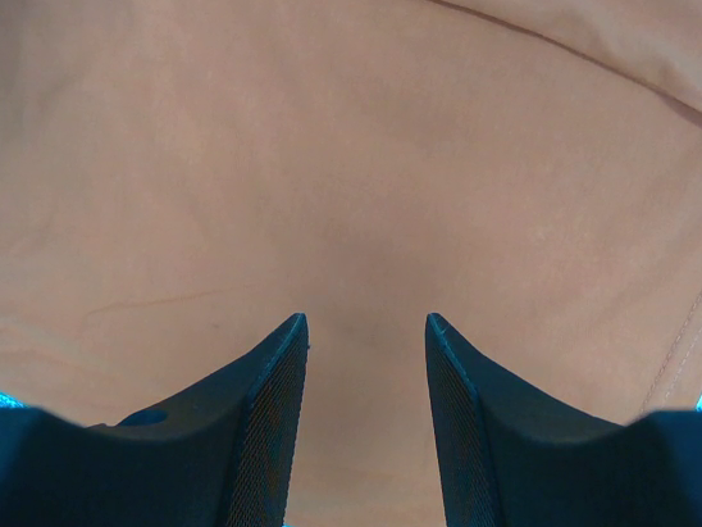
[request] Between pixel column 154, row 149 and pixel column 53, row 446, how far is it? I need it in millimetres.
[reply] 211 mm
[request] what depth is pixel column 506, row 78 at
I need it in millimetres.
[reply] 204 mm
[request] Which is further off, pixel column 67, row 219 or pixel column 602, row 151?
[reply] Pixel column 67, row 219
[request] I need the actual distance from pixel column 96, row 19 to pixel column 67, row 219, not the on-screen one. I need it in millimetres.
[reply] 91 mm
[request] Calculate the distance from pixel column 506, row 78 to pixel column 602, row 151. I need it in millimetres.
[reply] 50 mm
